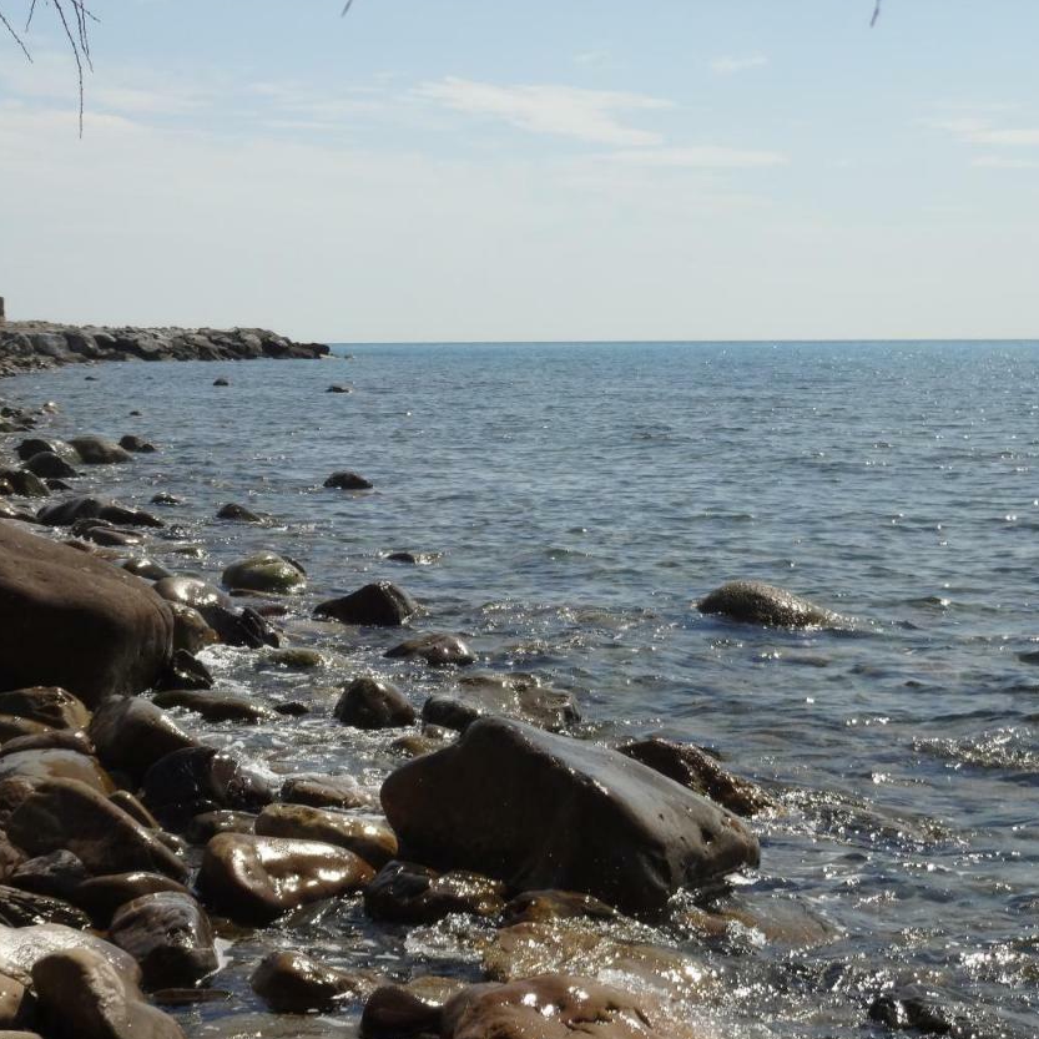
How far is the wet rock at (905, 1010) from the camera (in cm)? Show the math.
Edges: (867, 1012), (953, 1025)
True size ≈ 26.4 cm
Size in pixels = √((953 - 867)² + (1025 - 1012)²) = 87 px
Focal length ≈ 1460 px
Distance from the camera = focal length × true size / size in pixels = 1460 × 26.4 / 87 = 443.0 cm
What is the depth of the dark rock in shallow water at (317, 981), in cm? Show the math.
Edges: (261, 959), (361, 996)
True size ≈ 32.1 cm
Size in pixels = √((361 - 261)² + (996 - 959)²) = 107 px
Distance from the camera = focal length × true size / size in pixels = 1460 × 32.1 / 107 = 438.0 cm
